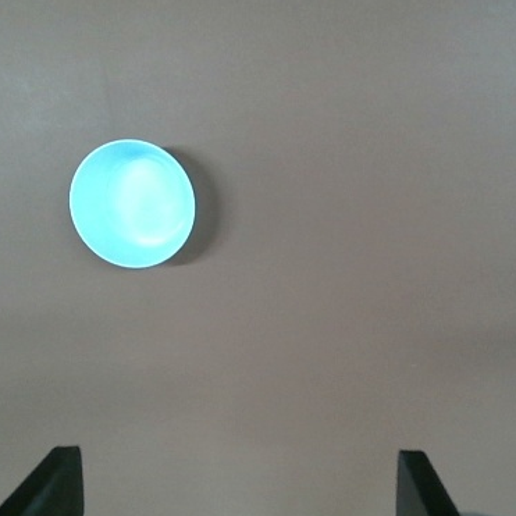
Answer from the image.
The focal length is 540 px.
Operator: Please estimate the fingertips' distance from the blue bowl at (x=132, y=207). (in meters)
Robot: 0.424 meters
